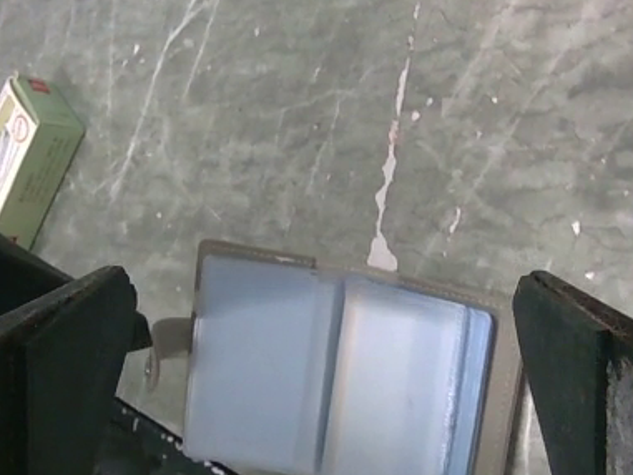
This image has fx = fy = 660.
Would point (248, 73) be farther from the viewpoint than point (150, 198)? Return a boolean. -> false
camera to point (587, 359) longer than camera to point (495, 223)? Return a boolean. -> false
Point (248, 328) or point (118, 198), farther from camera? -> point (118, 198)
